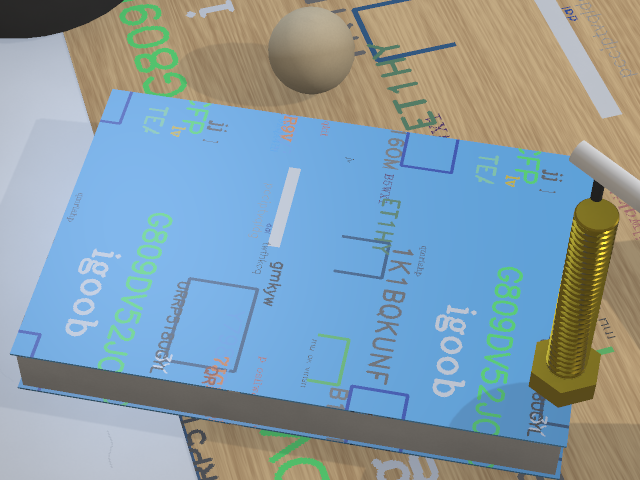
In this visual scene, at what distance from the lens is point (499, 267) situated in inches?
28.52

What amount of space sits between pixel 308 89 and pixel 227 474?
21.2 centimetres

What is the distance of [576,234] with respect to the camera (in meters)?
0.43

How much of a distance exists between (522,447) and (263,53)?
27.2 centimetres

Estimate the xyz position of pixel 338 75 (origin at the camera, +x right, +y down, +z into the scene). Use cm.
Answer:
(0.9, -8.0, 80.6)

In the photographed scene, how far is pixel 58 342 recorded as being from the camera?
697 mm

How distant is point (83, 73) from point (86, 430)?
214mm

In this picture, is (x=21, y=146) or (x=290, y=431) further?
(x=21, y=146)

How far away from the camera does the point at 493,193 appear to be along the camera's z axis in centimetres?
75.2

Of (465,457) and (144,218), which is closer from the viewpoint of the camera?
(465,457)

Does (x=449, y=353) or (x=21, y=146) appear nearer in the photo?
(x=449, y=353)

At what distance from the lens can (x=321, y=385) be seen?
26.93 inches

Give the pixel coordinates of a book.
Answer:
[309,281]

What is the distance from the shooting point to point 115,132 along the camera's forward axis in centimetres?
77.5

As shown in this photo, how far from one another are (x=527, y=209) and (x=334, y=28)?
0.14 m

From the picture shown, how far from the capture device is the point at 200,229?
2.419 ft

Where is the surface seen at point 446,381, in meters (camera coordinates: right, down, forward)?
(0.052, 0.059, 0.686)

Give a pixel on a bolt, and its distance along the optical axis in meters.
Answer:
[577, 309], 0.447 meters

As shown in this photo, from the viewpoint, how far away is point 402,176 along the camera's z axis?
29.85 inches
